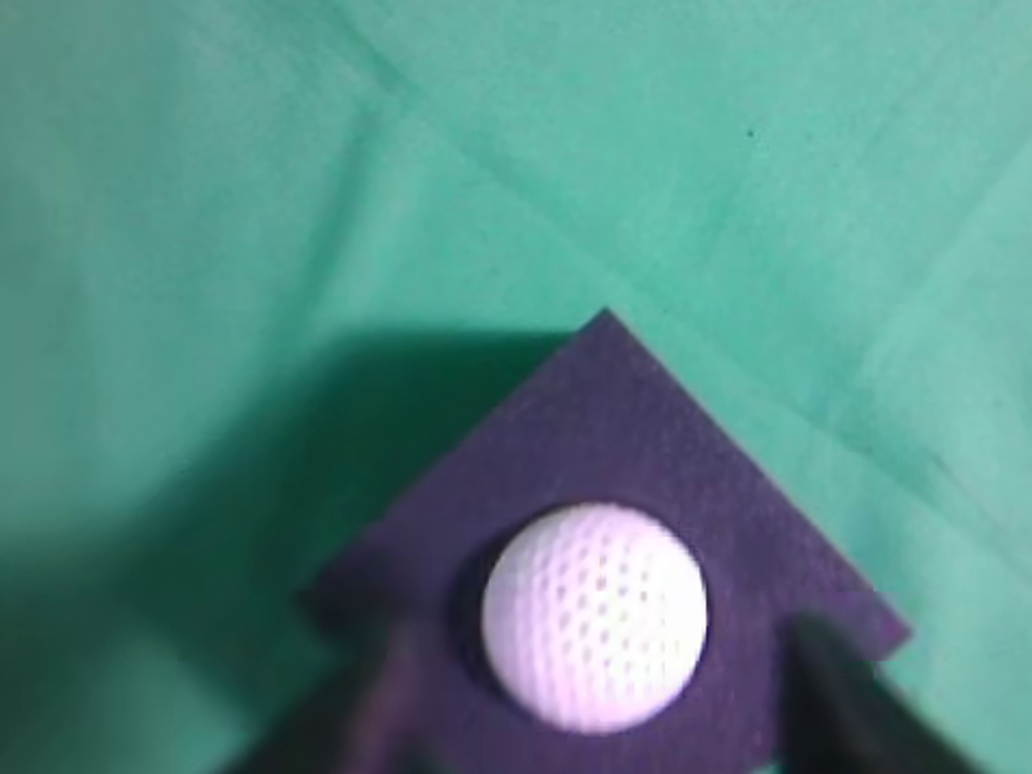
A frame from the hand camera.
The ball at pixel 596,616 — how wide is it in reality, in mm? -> approximately 40 mm
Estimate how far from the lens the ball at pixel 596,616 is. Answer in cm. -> approximately 18.0 cm
